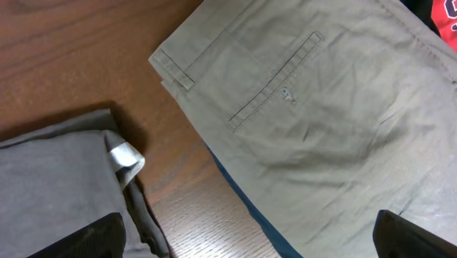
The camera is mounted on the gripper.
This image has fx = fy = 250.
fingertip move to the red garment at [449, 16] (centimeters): right 25, up 8 and forward 28
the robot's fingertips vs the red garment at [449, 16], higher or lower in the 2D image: lower
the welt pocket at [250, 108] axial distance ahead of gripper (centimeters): 19
